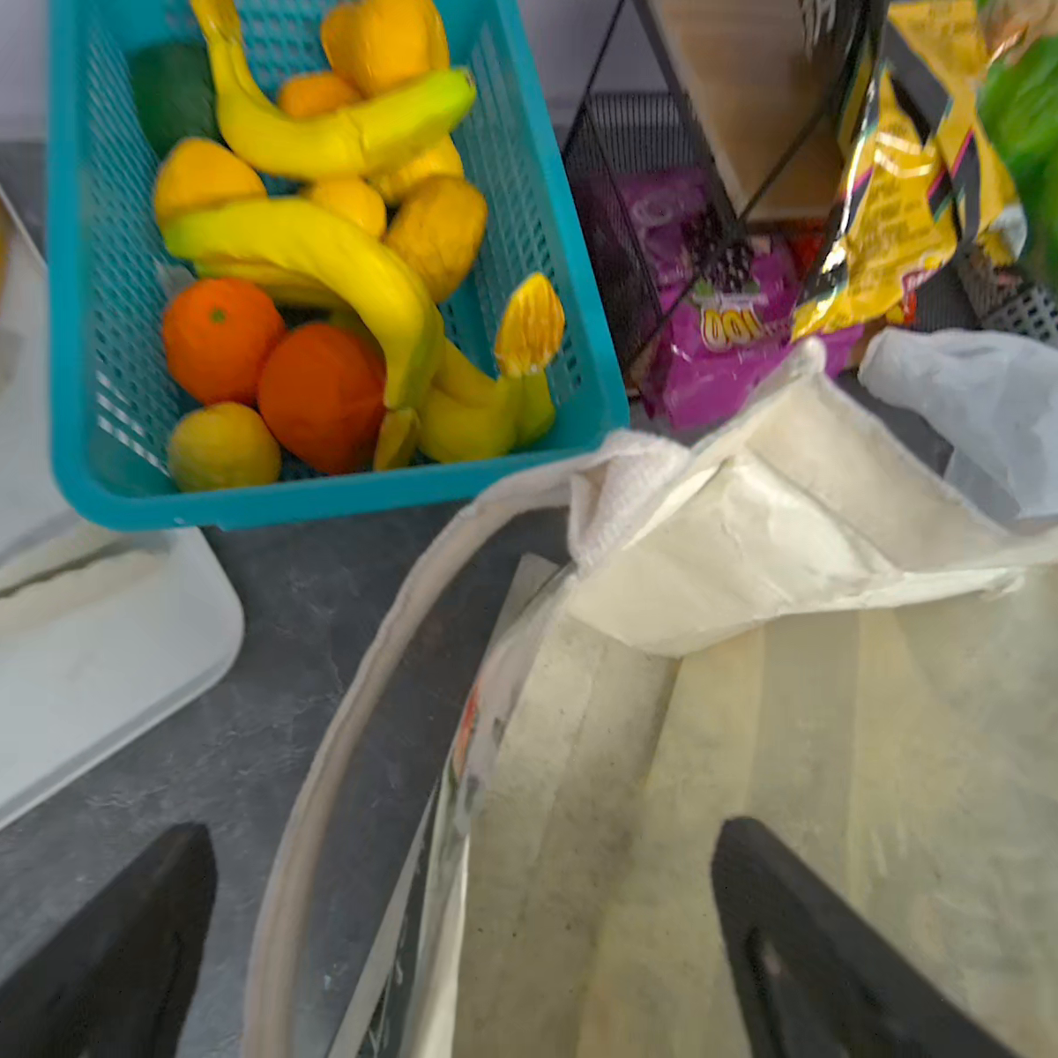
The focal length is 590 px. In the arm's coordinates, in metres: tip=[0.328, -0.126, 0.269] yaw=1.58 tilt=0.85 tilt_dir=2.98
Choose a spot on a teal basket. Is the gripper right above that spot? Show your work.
Teal basket: pixel (121, 406)
Going straight down, the gripper lands at: (360, 796)
Gap right in the picture ~ -0.126 m
Gap up in the picture ~ 0.168 m
Picture right, in the arm's axes = (cos(yaw), sin(yaw)) = (cos(1.58), sin(1.58)) = (-0.009, 1.000)
Picture up, in the arm's axes = (-sin(yaw), cos(yaw)) = (-1.000, -0.009)
Move = gap right * picture right + gap up * picture up = -0.126 * (-0.009, 1.000) + 0.168 * (-1.000, -0.009) = (-0.167, -0.128) m
New position = tip + move = (0.328, -0.126) + (-0.167, -0.128) = (0.161, -0.254) m
Distance to move = sqrt((-0.167)**2 + (-0.128)**2) = 0.210 m
Lined up (within 0.02 m)? 0.210 >= 0.02, so no
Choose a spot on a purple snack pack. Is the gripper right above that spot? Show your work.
Purple snack pack: pixel (720, 339)
Going straight down, the gripper lands at: (360, 796)
Gap right in the picture ~ 0.206 m
Gap up in the picture ~ 0.244 m
Picture right, in the arm's axes = (cos(yaw), sin(yaw)) = (cos(1.58), sin(1.58)) = (-0.009, 1.000)
Picture up, in the arm's axes = (-sin(yaw), cos(yaw)) = (-1.000, -0.009)
Move = gap right * picture right + gap up * picture up = 0.206 * (-0.009, 1.000) + 0.244 * (-1.000, -0.009) = (-0.246, 0.204) m
New position = tip + move = (0.328, -0.126) + (-0.246, 0.204) = (0.082, 0.078) m
Distance to move = sqrt((-0.246)**2 + 0.204**2) = 0.320 m
Lined up (within 0.02 m)? 0.320 >= 0.02, so no
